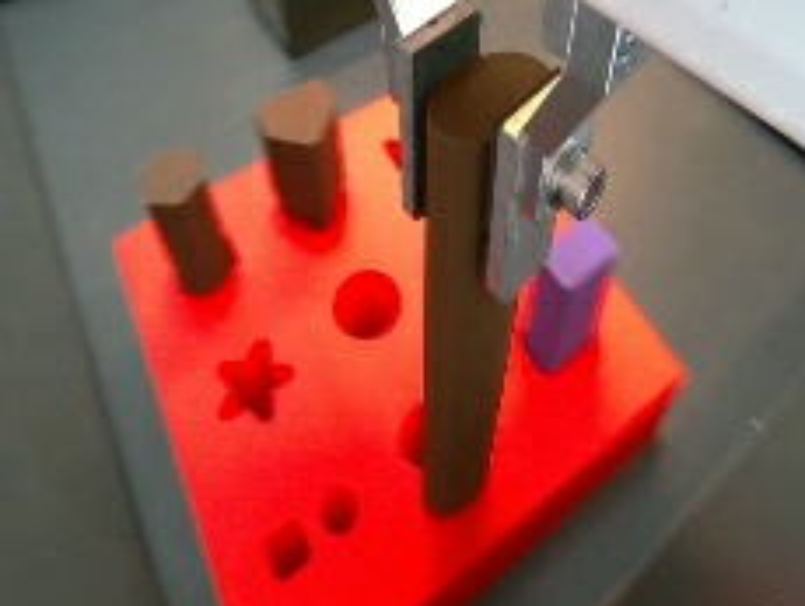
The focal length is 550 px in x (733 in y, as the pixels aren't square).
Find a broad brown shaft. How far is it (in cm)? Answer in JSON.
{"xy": [467, 331], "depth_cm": 15.9}
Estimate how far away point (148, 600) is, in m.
0.268
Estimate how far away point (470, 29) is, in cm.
13.0
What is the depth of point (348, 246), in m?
0.314
